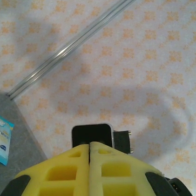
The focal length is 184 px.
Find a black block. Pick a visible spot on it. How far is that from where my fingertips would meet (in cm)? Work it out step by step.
Where the fingertips would meet: pixel (92, 152), depth ≈ 9.4 cm
Black block: pixel (91, 135), depth ≈ 18.5 cm
Forward = object depth - fingertip depth = 18.5 - 9.4 = 9.1 cm
Right of the fingertips ≈ 0.0 cm
Down from the fingertips ≈ 1.7 cm
Distance = √(forward² + right² + down²) = √(9.1² + 0.0² + 1.7²) = 9.3 cm
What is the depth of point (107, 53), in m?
0.814
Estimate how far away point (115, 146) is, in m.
0.180
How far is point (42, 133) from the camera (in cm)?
78.1
